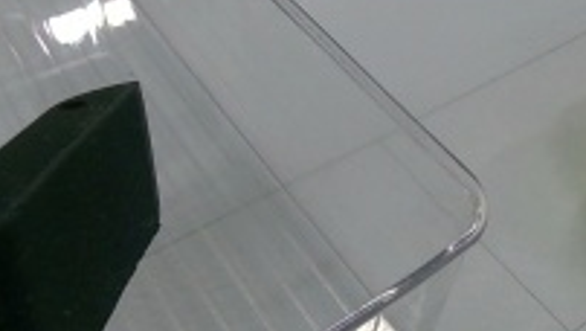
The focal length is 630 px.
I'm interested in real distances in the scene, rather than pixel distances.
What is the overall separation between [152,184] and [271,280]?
3.60 inches

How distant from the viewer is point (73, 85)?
241 mm

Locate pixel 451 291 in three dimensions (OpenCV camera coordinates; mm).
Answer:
(47, 38, 183)

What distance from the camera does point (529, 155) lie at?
21.7cm

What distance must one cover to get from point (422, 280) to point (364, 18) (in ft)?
0.600

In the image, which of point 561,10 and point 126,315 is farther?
point 561,10

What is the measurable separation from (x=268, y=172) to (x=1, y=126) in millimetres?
93

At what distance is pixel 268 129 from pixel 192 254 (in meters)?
0.054

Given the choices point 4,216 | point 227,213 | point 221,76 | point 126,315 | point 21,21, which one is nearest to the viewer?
point 4,216

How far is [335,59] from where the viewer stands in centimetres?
13.7

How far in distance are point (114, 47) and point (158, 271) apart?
105mm

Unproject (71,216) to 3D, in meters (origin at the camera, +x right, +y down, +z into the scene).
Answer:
(-0.026, 0.006, 0.080)

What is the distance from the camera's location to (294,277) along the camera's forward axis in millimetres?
187

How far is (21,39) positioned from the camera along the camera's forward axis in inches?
10.19

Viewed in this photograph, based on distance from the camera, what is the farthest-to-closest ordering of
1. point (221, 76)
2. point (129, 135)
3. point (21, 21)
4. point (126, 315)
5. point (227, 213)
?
1. point (21, 21)
2. point (221, 76)
3. point (227, 213)
4. point (126, 315)
5. point (129, 135)

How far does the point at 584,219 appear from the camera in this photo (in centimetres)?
19.9

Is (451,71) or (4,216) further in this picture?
(451,71)

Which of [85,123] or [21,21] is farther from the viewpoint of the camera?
[21,21]

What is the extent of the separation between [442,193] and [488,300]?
7.0 cm

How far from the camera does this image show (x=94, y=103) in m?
0.093

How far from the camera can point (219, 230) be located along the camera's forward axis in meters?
0.199

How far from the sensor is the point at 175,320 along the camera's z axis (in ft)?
0.588

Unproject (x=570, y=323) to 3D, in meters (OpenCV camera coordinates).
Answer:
(0.082, 0.047, 0.176)
